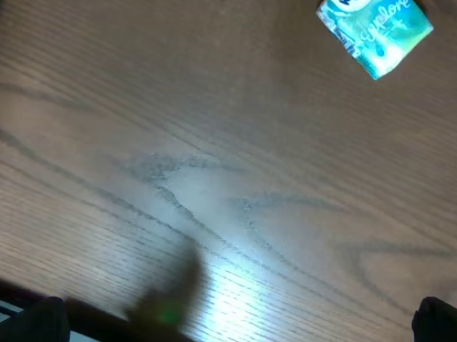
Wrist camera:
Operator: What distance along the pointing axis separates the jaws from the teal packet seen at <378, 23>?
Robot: around 0.226 metres
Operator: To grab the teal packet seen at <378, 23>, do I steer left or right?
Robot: right
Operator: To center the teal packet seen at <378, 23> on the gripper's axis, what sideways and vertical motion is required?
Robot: right by 0.107 metres and up by 0.068 metres
